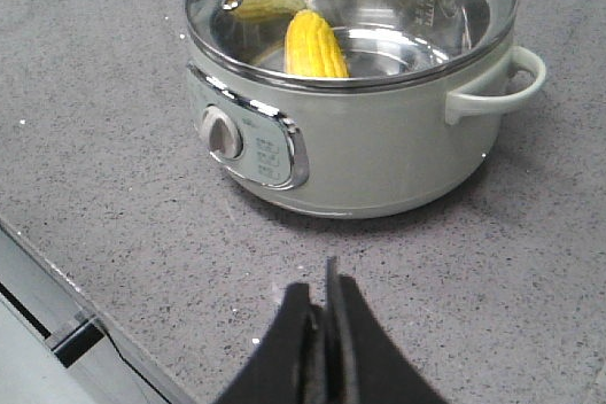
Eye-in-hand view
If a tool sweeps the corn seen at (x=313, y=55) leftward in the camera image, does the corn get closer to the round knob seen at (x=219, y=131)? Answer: yes
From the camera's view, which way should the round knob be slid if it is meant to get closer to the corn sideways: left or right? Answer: right
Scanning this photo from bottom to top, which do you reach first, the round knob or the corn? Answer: the round knob
